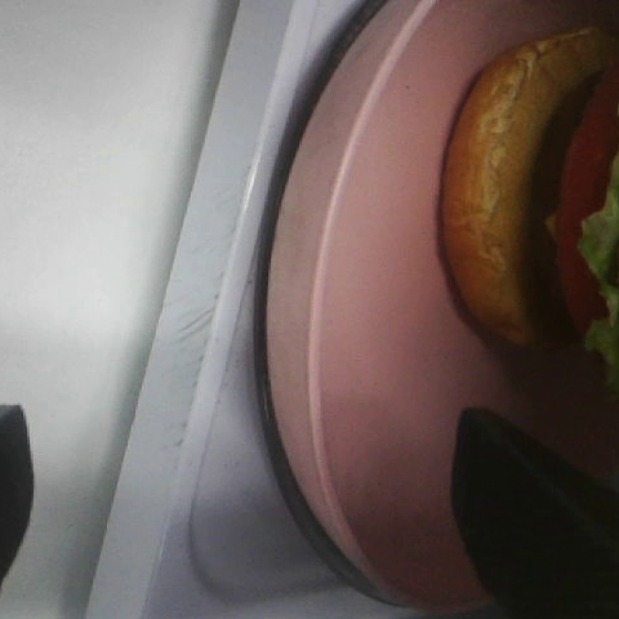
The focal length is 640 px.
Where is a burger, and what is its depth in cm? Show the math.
Location: (548, 179)
Opposite edges: (548, 36), (548, 347)
Size in the image = 347 - 36 = 311 px
Real size ≈ 10.3 cm
Distance from the camera = focal length × real size / size in the image = 640 × 10.3 / 311 = 21.2 cm
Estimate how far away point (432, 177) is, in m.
0.21
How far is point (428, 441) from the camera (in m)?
0.23
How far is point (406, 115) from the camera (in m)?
0.20
